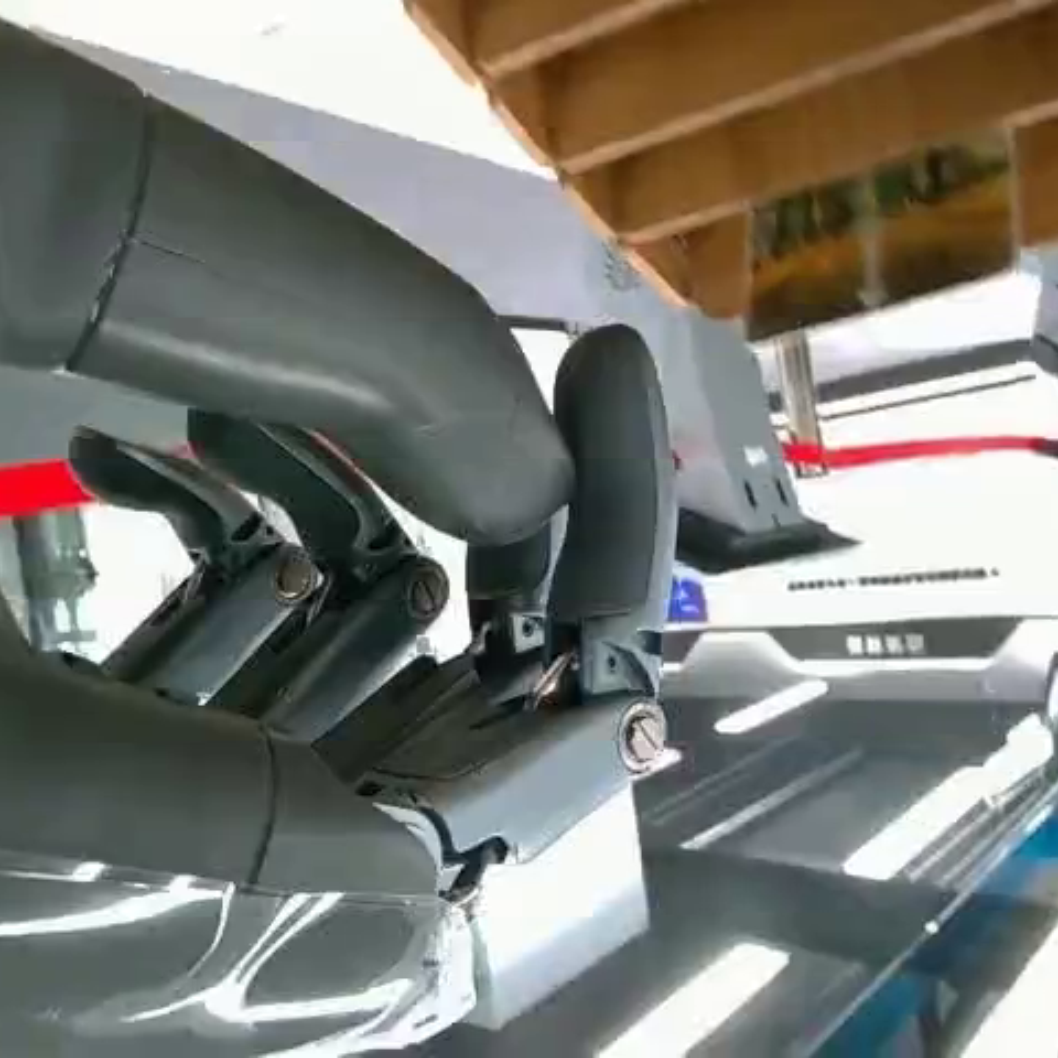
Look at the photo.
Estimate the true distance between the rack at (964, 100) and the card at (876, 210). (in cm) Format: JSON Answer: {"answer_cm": 2.5}
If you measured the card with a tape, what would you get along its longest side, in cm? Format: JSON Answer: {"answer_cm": 5.1}
